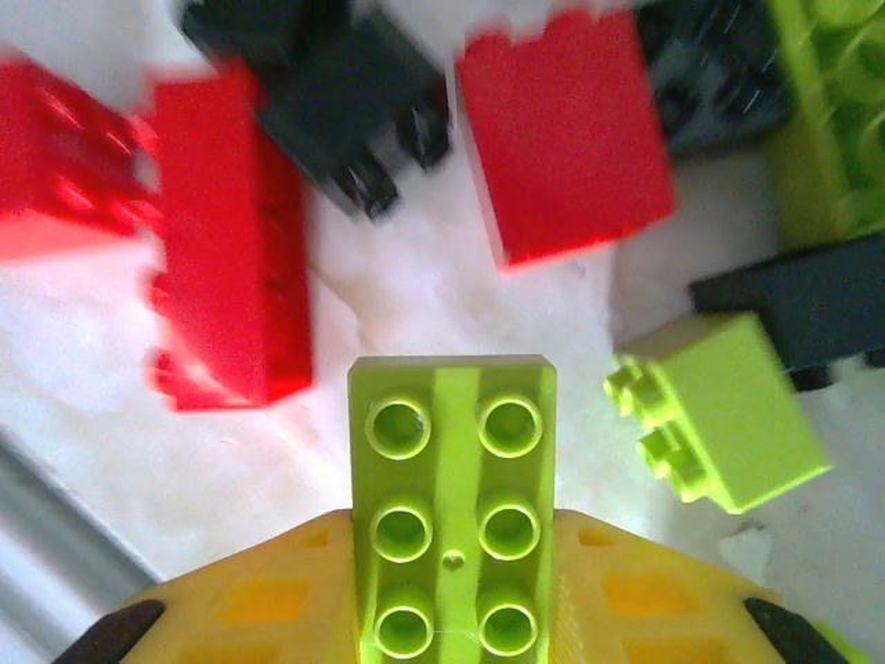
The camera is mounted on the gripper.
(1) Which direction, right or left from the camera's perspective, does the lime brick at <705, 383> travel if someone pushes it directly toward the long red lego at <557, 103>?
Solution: left
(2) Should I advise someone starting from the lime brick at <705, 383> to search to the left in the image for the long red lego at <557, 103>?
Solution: yes
